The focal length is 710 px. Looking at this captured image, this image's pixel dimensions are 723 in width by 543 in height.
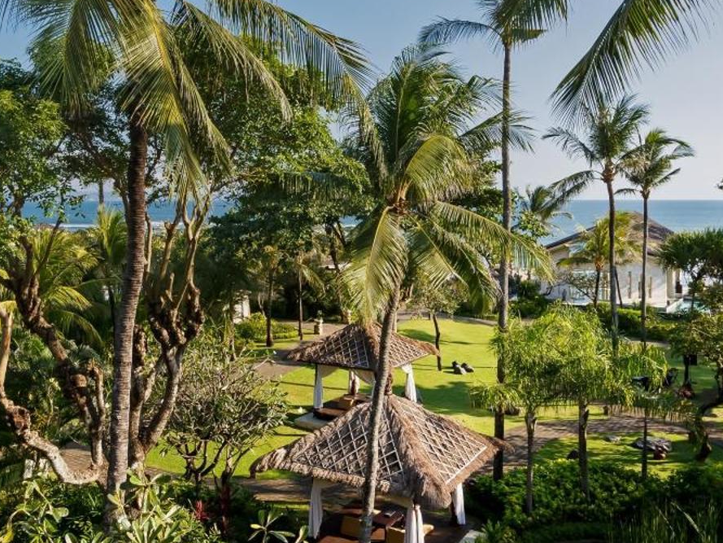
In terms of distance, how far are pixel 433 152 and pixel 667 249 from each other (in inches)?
1028

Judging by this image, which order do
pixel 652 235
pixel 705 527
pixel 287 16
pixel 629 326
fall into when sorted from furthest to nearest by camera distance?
pixel 652 235, pixel 629 326, pixel 705 527, pixel 287 16

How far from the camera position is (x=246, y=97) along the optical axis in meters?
10.1

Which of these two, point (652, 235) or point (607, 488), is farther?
point (652, 235)

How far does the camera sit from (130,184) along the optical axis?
29.2 feet

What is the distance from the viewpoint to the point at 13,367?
52.5 ft

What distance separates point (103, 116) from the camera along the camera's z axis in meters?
10.4

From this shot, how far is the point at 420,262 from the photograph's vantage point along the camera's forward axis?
11204 millimetres

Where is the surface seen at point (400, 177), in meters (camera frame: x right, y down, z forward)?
(0.56, -1.50, 11.01)

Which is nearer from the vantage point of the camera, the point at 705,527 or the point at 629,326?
the point at 705,527

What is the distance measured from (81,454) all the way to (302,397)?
24.0 feet

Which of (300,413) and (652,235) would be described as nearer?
(300,413)

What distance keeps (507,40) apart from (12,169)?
11408mm

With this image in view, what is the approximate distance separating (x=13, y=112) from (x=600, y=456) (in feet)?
49.2

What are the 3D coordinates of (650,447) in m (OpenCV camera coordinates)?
(6.54, 3.94, 17.58)

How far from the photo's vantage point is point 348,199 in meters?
10.9

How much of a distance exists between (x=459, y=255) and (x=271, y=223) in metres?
3.09

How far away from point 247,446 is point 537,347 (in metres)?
5.56

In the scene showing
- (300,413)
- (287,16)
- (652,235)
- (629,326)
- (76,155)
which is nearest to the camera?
(287,16)

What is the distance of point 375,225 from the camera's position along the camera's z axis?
10493 millimetres

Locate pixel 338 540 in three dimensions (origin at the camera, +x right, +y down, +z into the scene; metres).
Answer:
(-0.46, 4.47, 12.46)

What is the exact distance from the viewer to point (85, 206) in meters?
11.7

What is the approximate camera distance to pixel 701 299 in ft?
78.7
